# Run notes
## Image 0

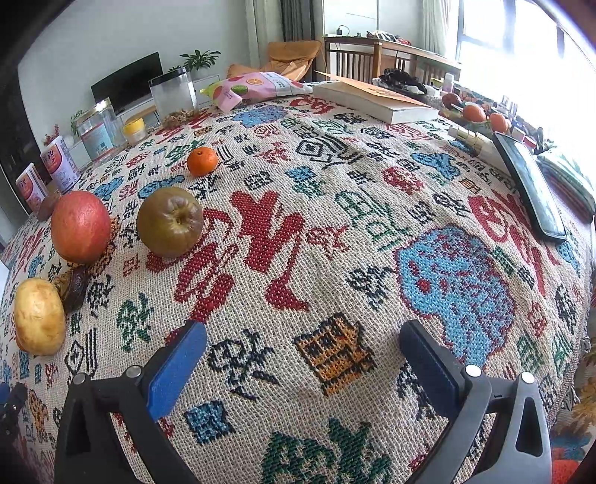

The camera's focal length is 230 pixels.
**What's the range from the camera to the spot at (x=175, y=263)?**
0.144 meters

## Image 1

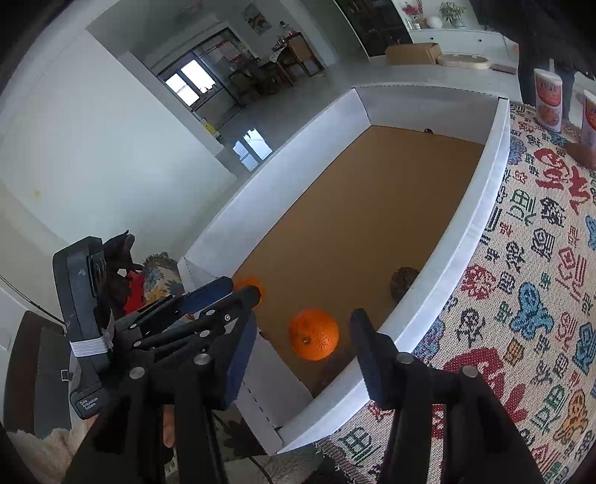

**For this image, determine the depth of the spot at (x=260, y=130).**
2.493 meters

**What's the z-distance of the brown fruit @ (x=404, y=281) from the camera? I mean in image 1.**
0.211 meters

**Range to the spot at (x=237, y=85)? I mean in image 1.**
3.634 meters

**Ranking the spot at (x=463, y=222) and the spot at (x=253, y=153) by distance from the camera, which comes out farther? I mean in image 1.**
the spot at (x=253, y=153)

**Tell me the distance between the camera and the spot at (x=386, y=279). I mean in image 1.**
0.248 meters

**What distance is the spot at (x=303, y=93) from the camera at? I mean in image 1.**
2.594 meters

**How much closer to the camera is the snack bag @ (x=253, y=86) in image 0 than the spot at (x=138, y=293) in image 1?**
0.441 meters

